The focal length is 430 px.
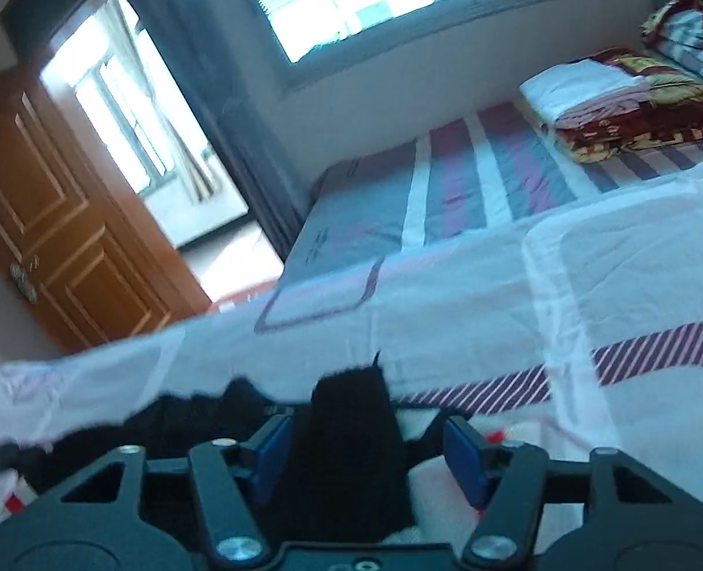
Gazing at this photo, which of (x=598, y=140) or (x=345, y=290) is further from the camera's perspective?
(x=598, y=140)

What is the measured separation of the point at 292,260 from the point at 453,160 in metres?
0.61

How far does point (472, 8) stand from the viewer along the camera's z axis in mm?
1410

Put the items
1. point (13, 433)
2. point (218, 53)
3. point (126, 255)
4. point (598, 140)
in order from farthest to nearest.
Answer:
point (126, 255) > point (218, 53) > point (598, 140) > point (13, 433)

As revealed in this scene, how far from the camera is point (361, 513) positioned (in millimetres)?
170

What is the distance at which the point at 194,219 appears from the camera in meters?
3.53

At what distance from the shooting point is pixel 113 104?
10.442ft

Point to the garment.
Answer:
(348, 440)

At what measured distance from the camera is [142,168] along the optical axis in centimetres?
349.7

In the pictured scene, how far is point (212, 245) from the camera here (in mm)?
3442

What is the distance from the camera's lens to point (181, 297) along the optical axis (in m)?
2.32

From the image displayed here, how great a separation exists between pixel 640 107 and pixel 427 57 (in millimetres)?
932

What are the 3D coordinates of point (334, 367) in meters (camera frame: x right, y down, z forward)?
(-0.011, 0.053, 0.278)

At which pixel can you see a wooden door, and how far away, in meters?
[50, 219], 1.699 meters

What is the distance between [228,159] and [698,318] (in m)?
1.83

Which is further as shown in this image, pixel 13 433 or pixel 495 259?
pixel 13 433

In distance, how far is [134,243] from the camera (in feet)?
7.02

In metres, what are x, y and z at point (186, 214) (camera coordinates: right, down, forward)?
(-1.440, -0.643, 3.561)

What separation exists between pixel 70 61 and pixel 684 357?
420.8cm
